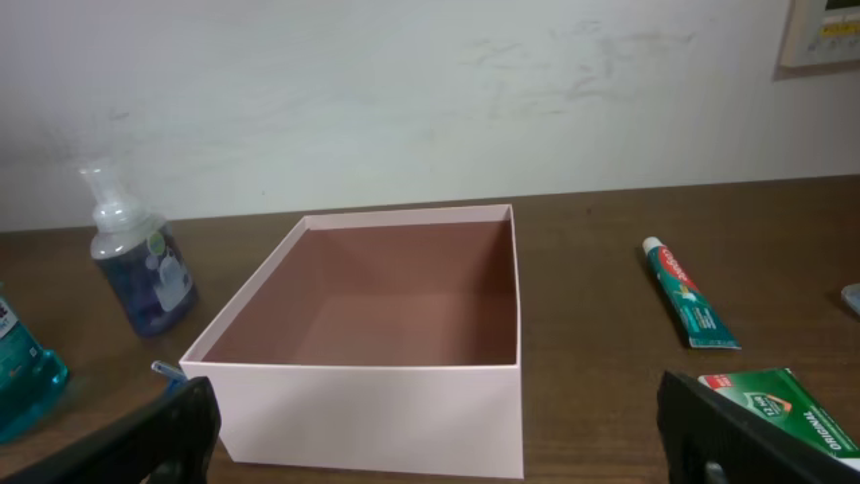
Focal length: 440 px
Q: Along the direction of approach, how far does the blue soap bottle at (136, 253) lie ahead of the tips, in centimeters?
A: 29cm.
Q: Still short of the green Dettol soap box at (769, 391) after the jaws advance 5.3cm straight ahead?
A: yep
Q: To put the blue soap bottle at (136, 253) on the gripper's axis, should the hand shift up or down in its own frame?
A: Move the gripper down.
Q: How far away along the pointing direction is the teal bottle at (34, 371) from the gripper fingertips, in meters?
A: Estimated 0.20m.
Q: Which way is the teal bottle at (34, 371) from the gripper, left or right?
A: From what I can see, left.
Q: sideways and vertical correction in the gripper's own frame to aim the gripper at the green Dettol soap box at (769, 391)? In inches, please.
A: It's 8in to the right and 5in down.
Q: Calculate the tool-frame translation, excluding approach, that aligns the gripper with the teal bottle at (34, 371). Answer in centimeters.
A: The gripper should go 32cm to the left and 17cm down.
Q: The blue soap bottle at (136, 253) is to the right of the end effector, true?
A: nope
